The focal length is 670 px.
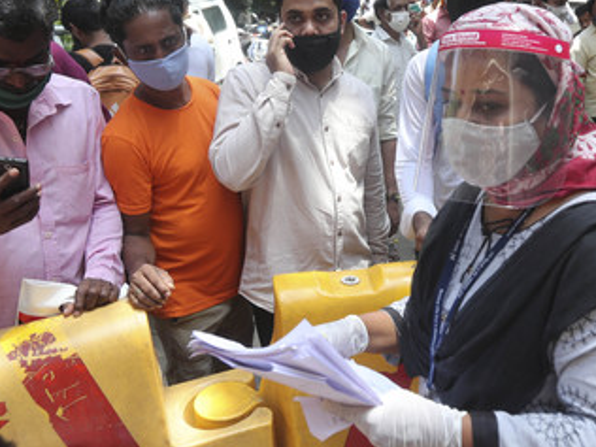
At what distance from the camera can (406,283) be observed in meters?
2.30

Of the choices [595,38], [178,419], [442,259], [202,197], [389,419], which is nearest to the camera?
[389,419]

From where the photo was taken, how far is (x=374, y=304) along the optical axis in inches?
88.6

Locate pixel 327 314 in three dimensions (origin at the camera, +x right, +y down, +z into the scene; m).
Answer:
(0.10, 0.29, 2.22)

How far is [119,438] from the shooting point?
2040 millimetres

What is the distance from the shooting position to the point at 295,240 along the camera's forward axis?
2.68 meters

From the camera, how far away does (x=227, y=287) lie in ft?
9.22

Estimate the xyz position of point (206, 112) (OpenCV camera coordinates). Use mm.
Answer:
(-380, -467, 2787)

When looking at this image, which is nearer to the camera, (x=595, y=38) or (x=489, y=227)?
(x=489, y=227)

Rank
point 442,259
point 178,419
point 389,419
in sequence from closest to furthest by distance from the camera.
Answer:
point 389,419 < point 442,259 < point 178,419

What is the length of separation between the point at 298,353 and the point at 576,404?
54 cm

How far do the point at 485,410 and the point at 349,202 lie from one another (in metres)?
1.40

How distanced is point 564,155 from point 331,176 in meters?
1.37

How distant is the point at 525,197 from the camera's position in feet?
4.70

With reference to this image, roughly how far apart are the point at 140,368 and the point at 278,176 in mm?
970

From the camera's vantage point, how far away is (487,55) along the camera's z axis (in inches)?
54.7

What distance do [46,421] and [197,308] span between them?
0.88 metres

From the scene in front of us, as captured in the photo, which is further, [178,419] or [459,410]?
[178,419]

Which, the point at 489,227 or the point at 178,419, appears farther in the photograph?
the point at 178,419

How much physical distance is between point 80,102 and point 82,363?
911 mm

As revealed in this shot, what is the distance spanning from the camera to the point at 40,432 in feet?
6.43

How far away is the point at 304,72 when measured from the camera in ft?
8.93

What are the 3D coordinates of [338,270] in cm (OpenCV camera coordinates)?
(16, 18, 259)
